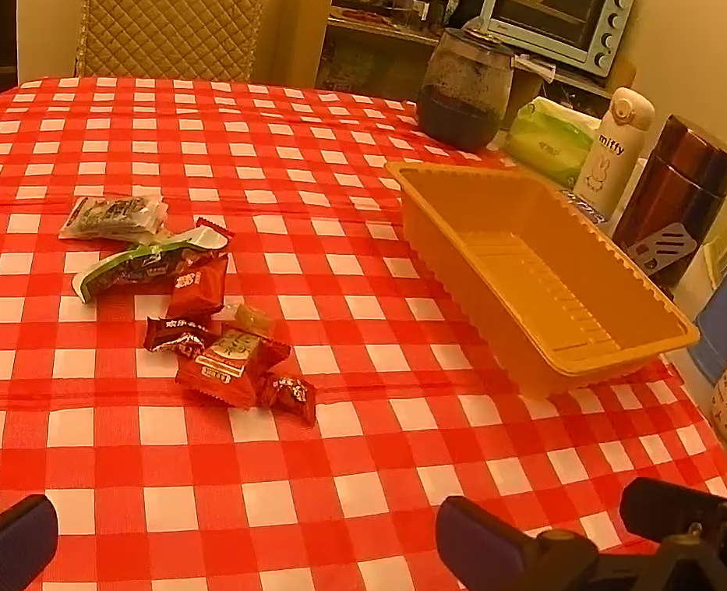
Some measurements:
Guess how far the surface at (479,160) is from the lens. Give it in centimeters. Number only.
81
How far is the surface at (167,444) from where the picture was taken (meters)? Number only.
0.31
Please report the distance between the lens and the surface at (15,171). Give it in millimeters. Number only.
497
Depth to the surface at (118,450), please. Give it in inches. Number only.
12
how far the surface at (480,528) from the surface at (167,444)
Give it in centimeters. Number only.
24
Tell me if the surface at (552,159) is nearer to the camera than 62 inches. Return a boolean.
true
